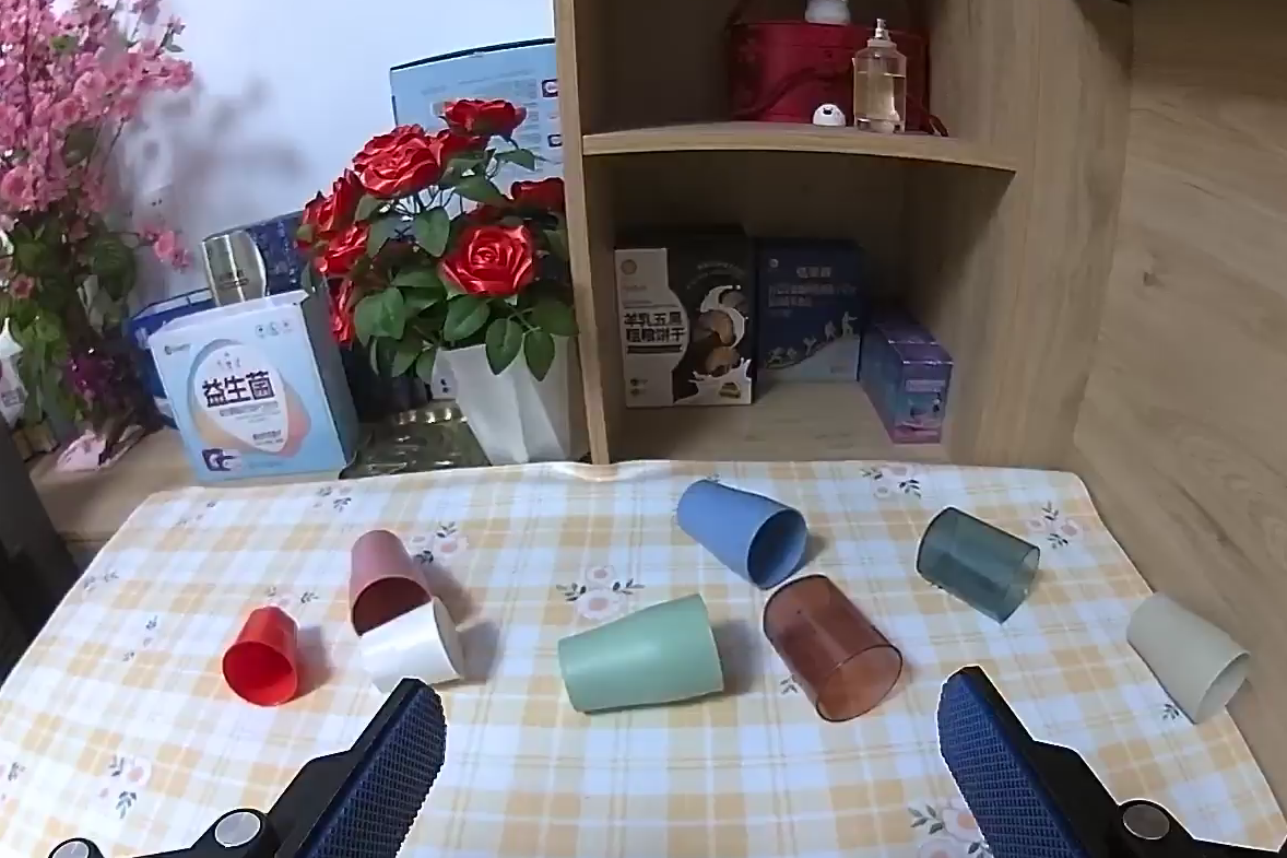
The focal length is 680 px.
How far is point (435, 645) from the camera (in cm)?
45.3
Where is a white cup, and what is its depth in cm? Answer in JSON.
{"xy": [1196, 662], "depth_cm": 39.7}
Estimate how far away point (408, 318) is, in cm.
55.9
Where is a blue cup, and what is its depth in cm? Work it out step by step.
Location: (729, 535)
Opposite edges: (679, 499), (801, 560)
Size in pixels = √((801 − 679)² + (560 − 499)²) = 136 px
True size ≈ 12.1 cm
Distance = focal length × true size ÷ size in pixels = 680 × 12.1 ÷ 136 = 60.5 cm
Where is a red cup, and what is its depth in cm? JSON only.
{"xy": [261, 668], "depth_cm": 47.3}
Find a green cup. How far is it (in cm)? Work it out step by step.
Location: (656, 653)
Opposite edges: (564, 680), (714, 640)
Size in pixels = √((714 − 564)² + (680 − 640)²) = 155 px
True size ≈ 10.3 cm
Distance = focal length × true size ÷ size in pixels = 680 × 10.3 ÷ 155 = 45.2 cm
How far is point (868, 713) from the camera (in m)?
0.458
